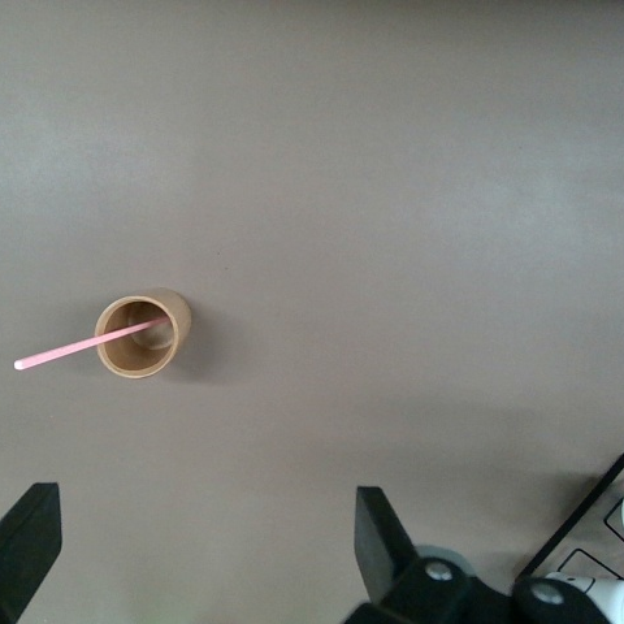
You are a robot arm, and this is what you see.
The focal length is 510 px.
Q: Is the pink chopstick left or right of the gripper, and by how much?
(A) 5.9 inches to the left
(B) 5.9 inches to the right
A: (A)
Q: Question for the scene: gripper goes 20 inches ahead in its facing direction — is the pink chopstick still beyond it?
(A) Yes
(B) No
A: (B)
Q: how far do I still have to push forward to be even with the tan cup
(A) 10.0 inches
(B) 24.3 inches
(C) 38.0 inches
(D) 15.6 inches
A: (D)
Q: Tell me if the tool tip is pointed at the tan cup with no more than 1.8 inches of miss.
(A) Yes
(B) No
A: (B)
